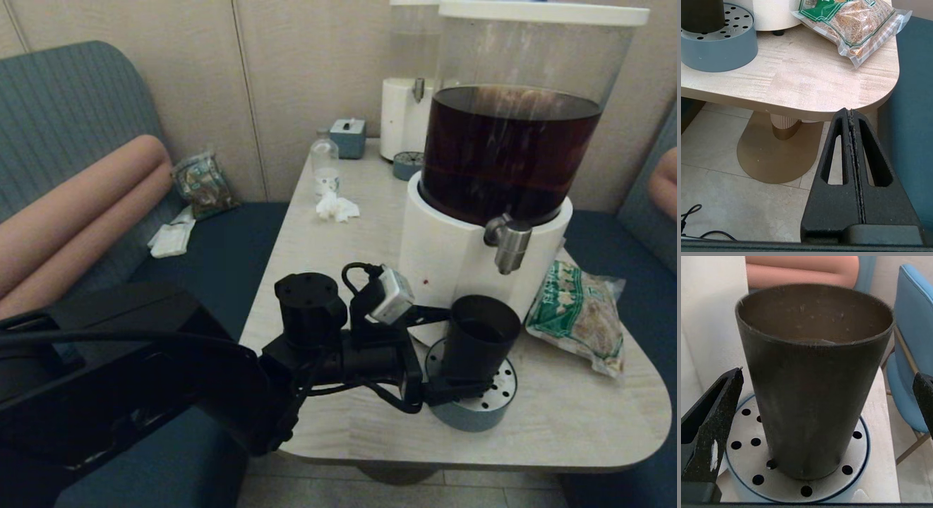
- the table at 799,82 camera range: 34.3 centimeters
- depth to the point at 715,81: 33.3 centimeters
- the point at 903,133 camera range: 68.2 centimeters
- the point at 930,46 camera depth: 100.6 centimeters
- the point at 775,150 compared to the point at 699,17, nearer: the point at 699,17
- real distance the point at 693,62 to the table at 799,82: 15.2 centimeters
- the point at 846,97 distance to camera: 32.8 centimeters
